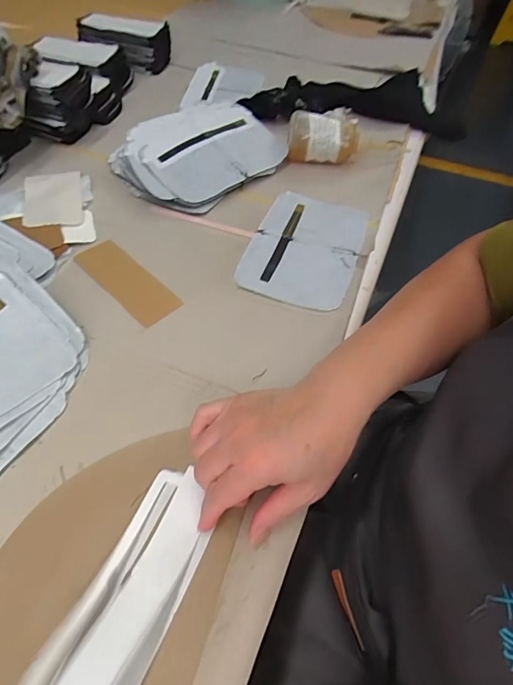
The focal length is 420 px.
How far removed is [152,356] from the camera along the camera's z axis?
41.7cm

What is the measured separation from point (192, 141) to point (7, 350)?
388 mm

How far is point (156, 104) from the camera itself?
2.517ft

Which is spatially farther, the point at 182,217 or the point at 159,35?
the point at 159,35

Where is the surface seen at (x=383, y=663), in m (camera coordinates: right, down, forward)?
(0.106, 0.269, 0.349)

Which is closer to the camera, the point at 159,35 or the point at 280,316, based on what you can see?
the point at 280,316

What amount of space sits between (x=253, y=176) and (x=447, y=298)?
0.35 meters

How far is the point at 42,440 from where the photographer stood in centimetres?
36.1

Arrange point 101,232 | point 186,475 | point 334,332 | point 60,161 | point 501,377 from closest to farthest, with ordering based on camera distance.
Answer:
point 501,377, point 186,475, point 334,332, point 101,232, point 60,161

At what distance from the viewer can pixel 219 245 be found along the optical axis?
52.0cm

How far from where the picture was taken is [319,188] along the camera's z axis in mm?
606

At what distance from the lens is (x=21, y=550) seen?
0.31 meters

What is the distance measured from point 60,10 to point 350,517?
4.881 ft

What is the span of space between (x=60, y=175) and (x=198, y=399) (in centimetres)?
39.2

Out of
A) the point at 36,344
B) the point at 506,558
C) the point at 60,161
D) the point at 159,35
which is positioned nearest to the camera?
the point at 506,558

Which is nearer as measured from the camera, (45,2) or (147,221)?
(147,221)

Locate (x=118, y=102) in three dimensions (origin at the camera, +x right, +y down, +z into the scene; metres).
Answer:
(-0.232, -0.402, 0.696)

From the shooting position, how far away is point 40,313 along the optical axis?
0.40m

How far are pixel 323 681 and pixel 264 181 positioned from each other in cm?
58.9

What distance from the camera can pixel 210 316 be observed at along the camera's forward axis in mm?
450

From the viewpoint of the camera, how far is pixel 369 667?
0.36 m

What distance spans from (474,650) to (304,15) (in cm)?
127.0

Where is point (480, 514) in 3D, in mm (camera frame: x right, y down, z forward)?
(132, 101, 244)
